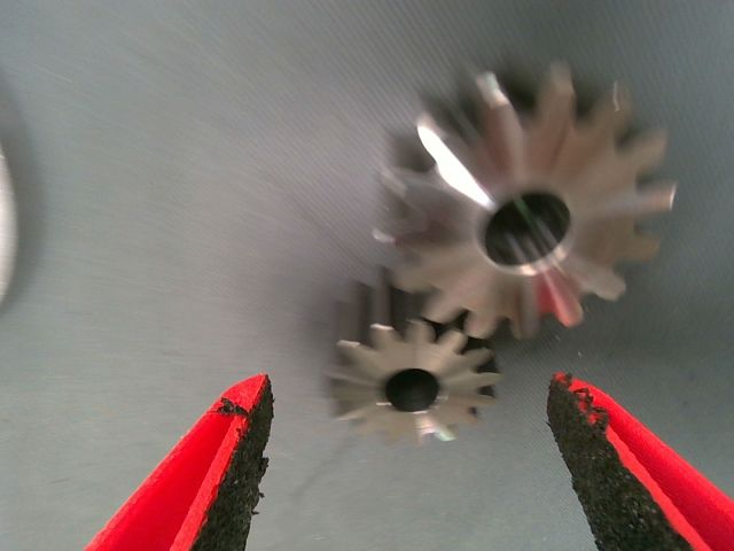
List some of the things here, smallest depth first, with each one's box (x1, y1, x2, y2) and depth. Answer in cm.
metal gear: [375, 64, 676, 337], 7.3 cm
metal gear: [329, 274, 501, 443], 10.0 cm

